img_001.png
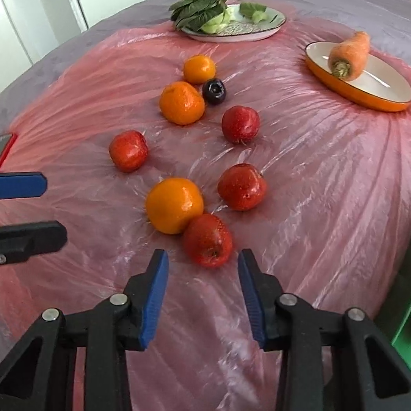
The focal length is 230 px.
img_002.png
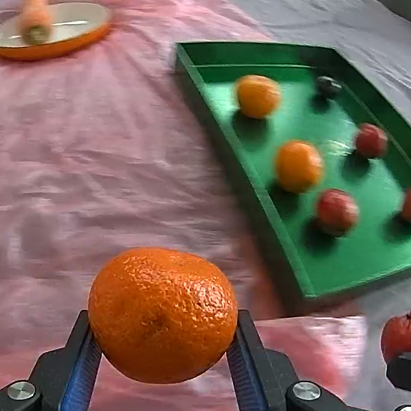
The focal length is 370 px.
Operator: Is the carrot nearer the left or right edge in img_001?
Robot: right
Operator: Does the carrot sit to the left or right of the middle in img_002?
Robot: left
